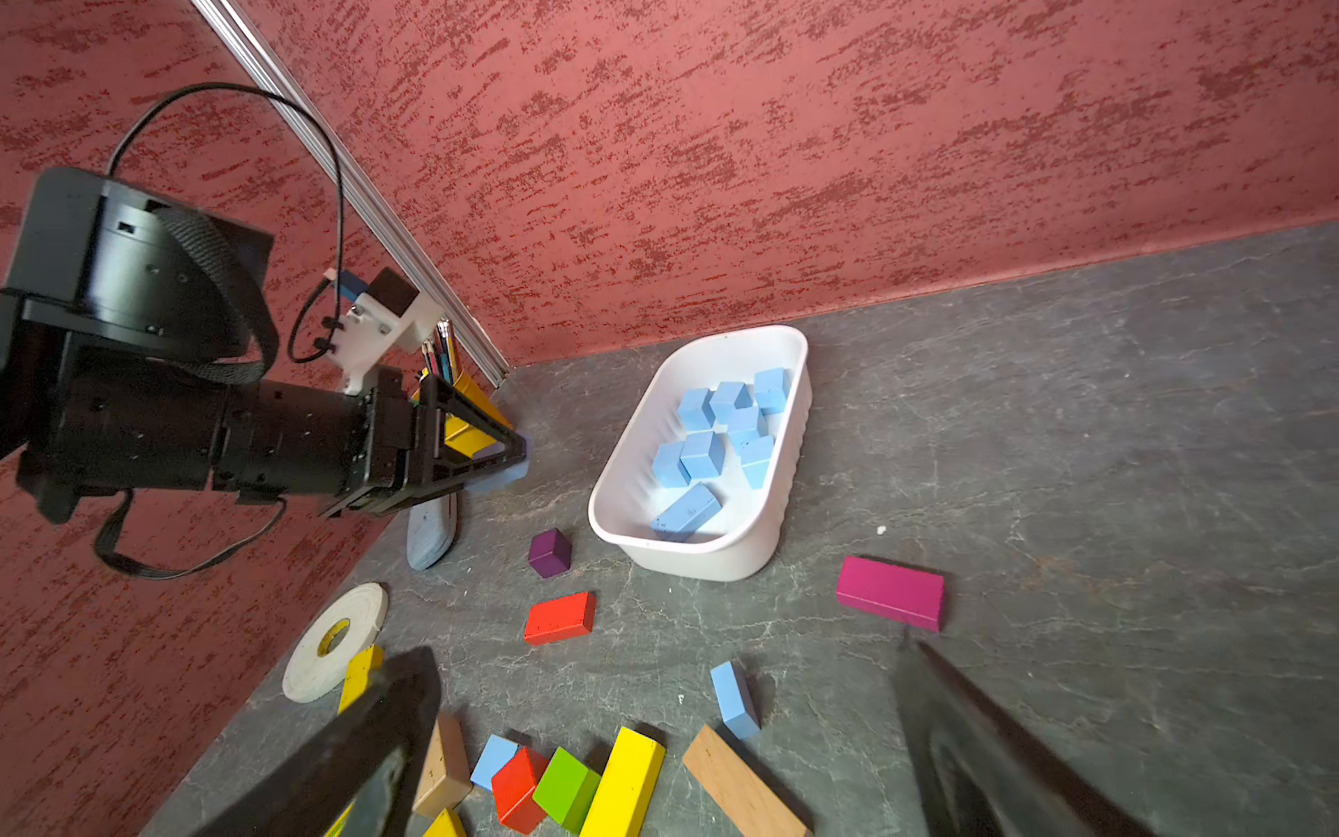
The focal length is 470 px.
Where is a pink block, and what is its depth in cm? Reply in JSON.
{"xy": [890, 591], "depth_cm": 29.9}
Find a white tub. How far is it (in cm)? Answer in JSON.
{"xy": [732, 545], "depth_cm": 32.8}
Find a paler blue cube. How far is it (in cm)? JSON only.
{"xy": [704, 448], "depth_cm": 44.6}
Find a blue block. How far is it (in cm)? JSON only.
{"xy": [727, 678], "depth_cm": 29.2}
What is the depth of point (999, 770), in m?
0.068
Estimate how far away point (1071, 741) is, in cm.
22.8
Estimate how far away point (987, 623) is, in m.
0.276
